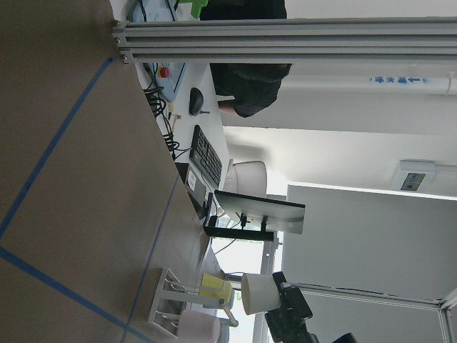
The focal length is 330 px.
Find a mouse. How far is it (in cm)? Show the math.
Pixel: (196, 100)
Edges: (196, 88), (196, 115)
Size in the image = 115 - 88 = 27 px
Physical size ≈ 10.1 cm
Distance = focal length * physical size / size in the image = 330 * 10.1 / 27 = 123.4 cm
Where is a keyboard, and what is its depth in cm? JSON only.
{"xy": [203, 155], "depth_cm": 140.4}
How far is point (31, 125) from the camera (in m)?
0.418
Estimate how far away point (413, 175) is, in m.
2.493
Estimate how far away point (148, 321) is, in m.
0.780
